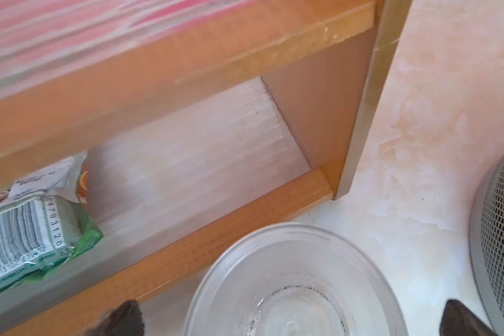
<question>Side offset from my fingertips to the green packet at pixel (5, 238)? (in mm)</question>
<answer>left: 154 millimetres</answer>
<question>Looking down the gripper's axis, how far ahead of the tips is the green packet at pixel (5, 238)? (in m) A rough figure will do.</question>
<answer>0.07 metres</answer>
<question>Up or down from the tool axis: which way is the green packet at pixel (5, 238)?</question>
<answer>down</answer>
